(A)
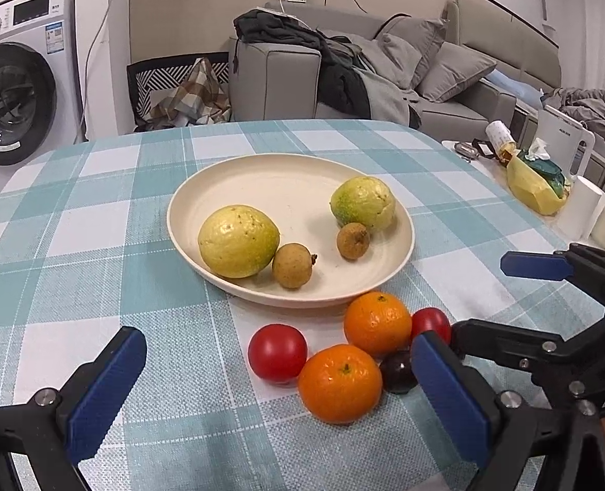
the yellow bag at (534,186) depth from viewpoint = 66.6 cm
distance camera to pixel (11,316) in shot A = 14.7 cm
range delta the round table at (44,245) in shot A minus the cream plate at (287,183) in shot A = -11.2 cm
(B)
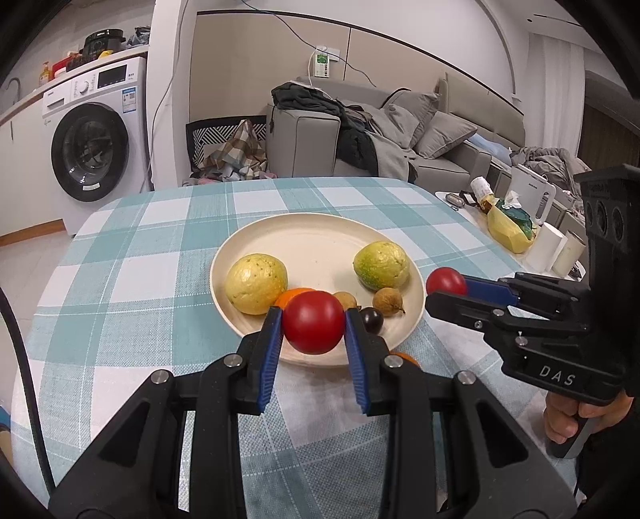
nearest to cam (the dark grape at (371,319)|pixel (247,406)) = pixel (247,406)
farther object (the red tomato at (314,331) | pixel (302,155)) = pixel (302,155)
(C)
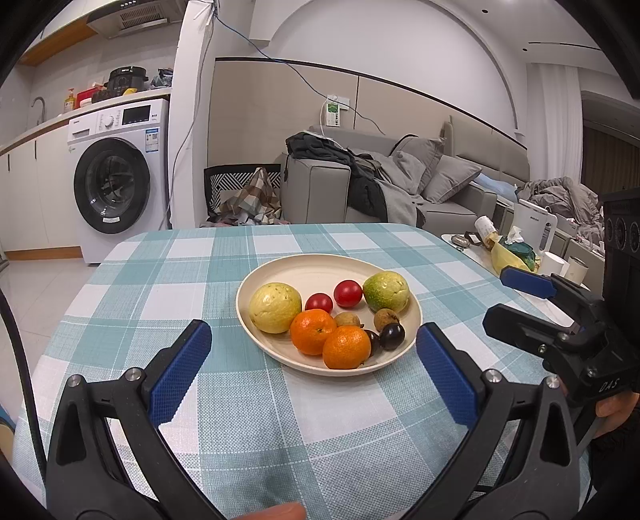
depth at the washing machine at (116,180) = 106.4 cm
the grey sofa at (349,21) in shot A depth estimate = 162.6 cm
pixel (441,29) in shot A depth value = 135.5 cm
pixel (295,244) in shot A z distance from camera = 20.4 cm
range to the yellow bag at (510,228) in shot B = 61.2 cm
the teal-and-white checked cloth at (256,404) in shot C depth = 16.2 cm
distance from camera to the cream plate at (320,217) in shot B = 35.5 cm
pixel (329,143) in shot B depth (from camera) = 109.6 cm
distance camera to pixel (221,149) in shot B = 168.4 cm
